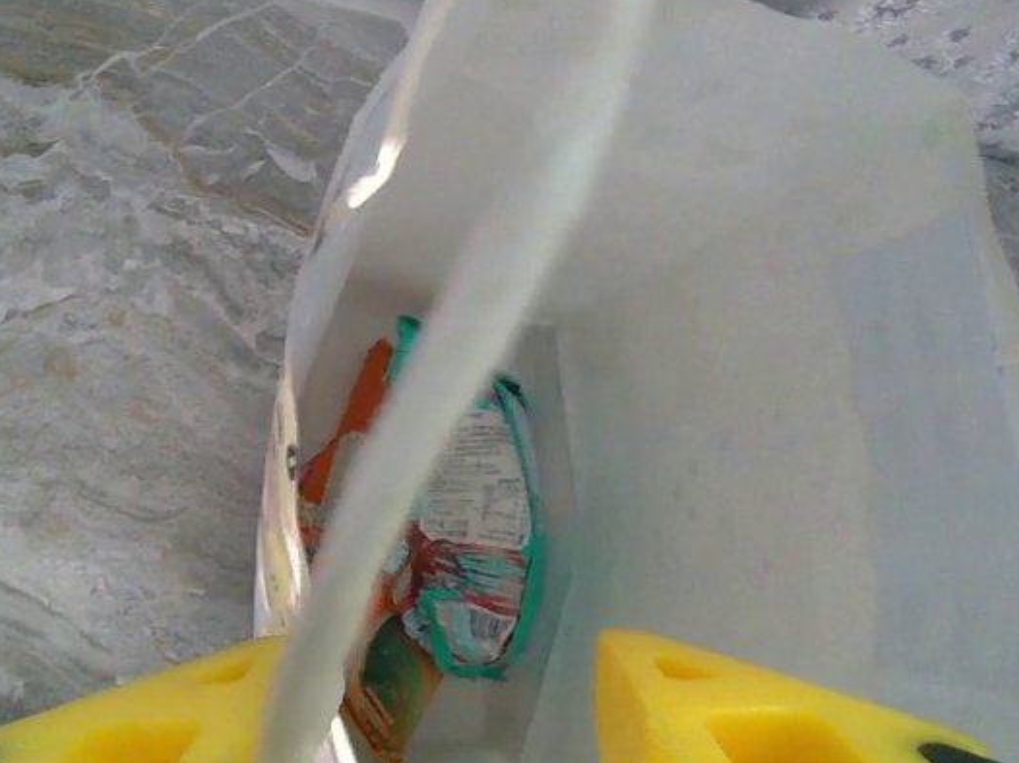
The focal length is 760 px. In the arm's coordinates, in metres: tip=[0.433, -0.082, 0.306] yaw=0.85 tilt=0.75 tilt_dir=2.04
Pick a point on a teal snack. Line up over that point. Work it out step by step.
Teal snack: at (477, 543)
Spot straight below the gripper: (247, 595)
Error right in the image ≈ 0.081 m
Error up in the image ≈ 0.023 m
Image right, in the arm's axes = (cos(yaw), sin(yaw)) = (cos(0.85), sin(0.85)) = (0.660, 0.751)
Image up, in the arm's axes = (-sin(yaw), cos(yaw)) = (-0.751, 0.660)
Move = error right × image right + error up × image up = 0.081 × (0.660, 0.751) + 0.023 × (-0.751, 0.660) = (0.036, 0.076) m
Goal = tip + move = (0.433, -0.082) + (0.036, 0.076) = (0.469, -0.006) m
Distance to move = √(0.036² + 0.076²) = 0.084 m
Already lined up (within 0.02 m)? 0.084 ≥ 0.02, so no
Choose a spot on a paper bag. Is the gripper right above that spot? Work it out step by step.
Paper bag: at (741, 310)
Spot straight below the gripper: (247, 595)
Error right in the image ≈ 0.140 m
Error up in the image ≈ 0.098 m
Image right, in the arm's axes = (cos(yaw), sin(yaw)) = (cos(0.85), sin(0.85)) = (0.660, 0.751)
Image up, in the arm's axes = (-sin(yaw), cos(yaw)) = (-0.751, 0.660)
Move = error right × image right + error up × image up = 0.140 × (0.660, 0.751) + 0.098 × (-0.751, 0.660) = (0.019, 0.170) m
Goal = tip + move = (0.433, -0.082) + (0.019, 0.170) = (0.452, 0.088) m
Distance to move = √(0.019² + 0.170²) = 0.171 m
Lined up (within 0.02 m)? 0.171 ≥ 0.02, so no
